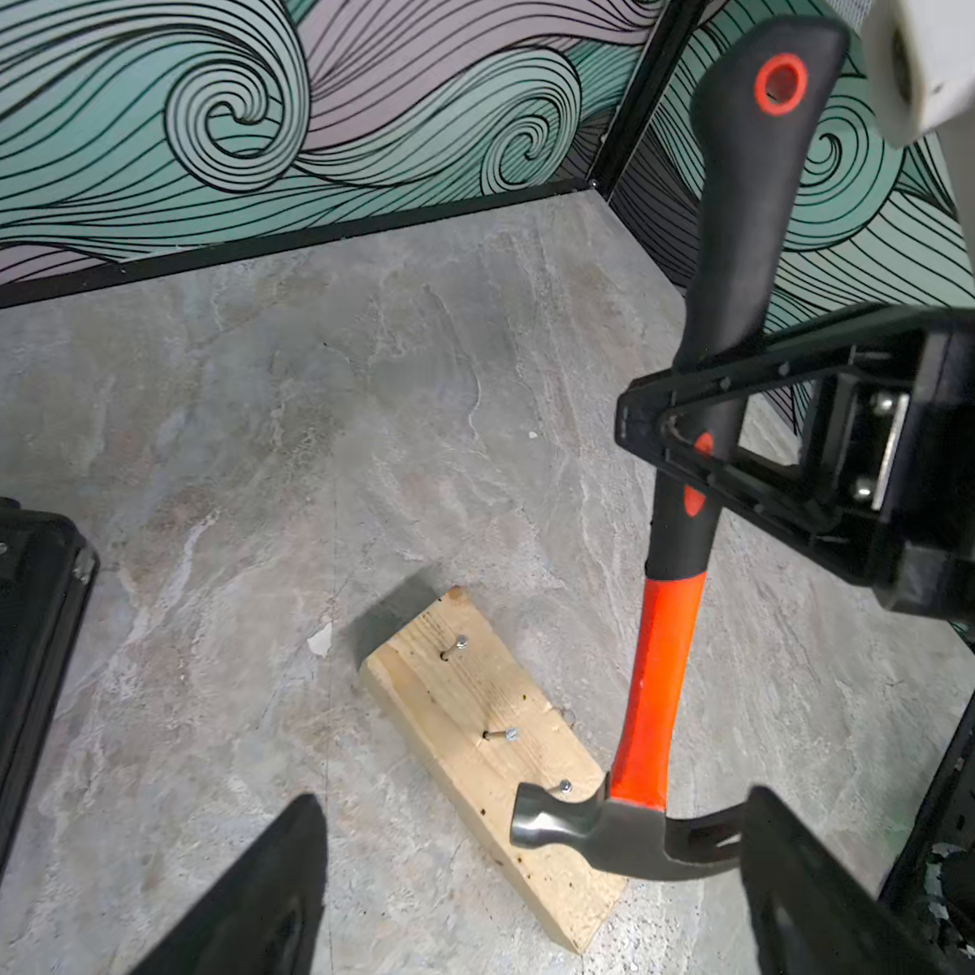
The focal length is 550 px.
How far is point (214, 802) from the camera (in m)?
0.311
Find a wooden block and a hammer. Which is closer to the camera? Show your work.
Wooden block: pixel (465, 695), depth ≈ 34.7 cm
Hammer: pixel (757, 103), depth ≈ 14.2 cm
Comparison: 14.2 < 34.7
Closer: hammer
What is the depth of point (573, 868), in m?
0.326
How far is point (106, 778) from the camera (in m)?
0.298
